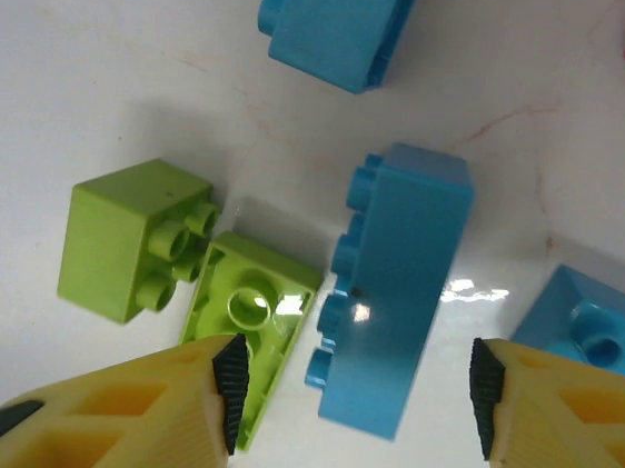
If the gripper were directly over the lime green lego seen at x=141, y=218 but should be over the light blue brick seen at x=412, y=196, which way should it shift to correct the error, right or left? Right.
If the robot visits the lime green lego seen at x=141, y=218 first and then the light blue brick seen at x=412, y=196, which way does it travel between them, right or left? Right.
